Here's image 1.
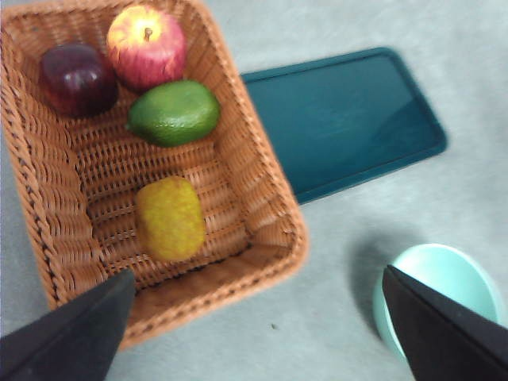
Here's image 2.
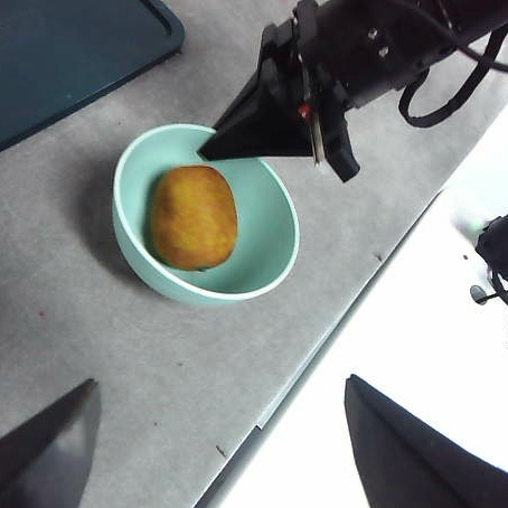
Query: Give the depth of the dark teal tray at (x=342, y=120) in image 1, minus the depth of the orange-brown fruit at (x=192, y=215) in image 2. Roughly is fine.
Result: 114 millimeters
